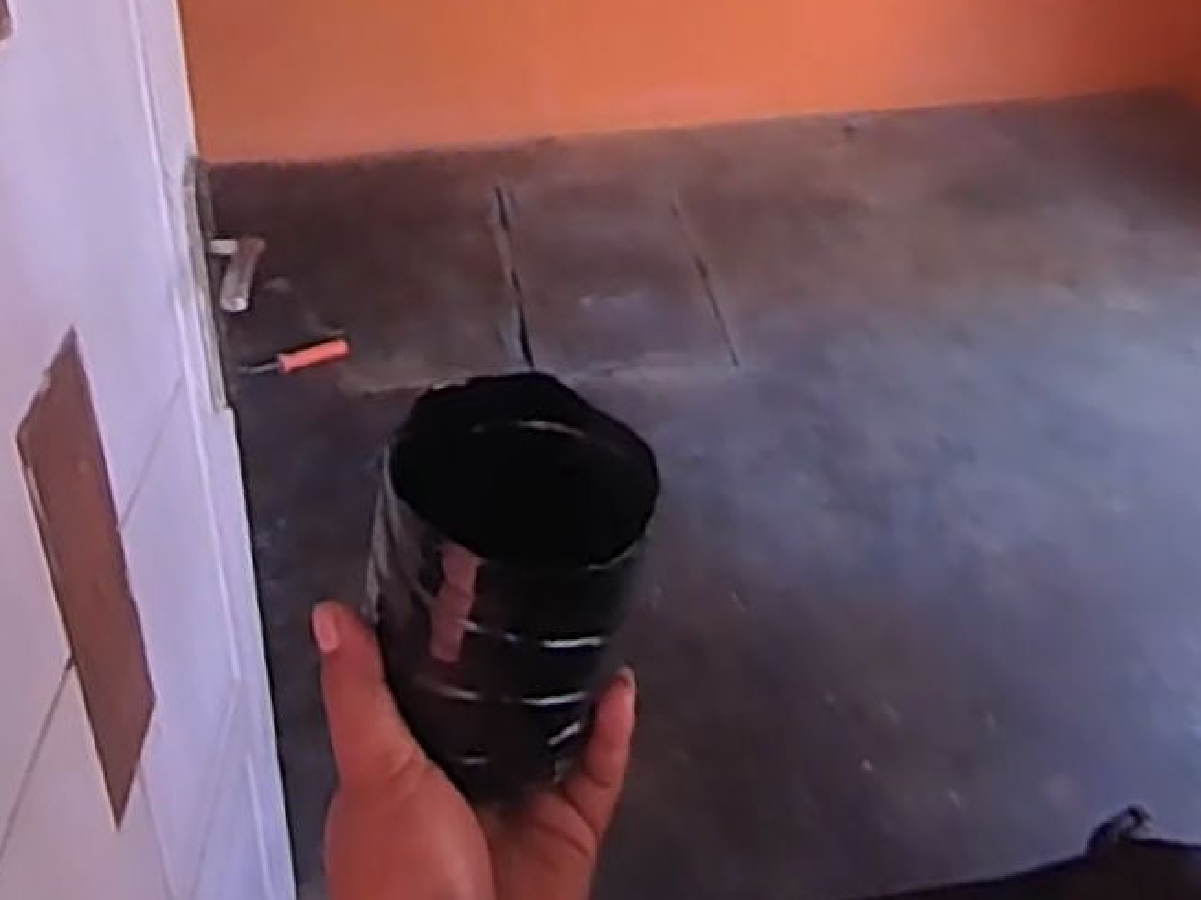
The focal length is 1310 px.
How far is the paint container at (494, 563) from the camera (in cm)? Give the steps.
Edge pixels: (554, 376), (445, 774)
True size ≈ 13.6 cm
Apparent size = sqrt((554 - 445)^2 + (774 - 376)^2) = 413 px
Distance = focal length * true size / apparent size = 1310 * 13.6 / 413 = 43.1 cm
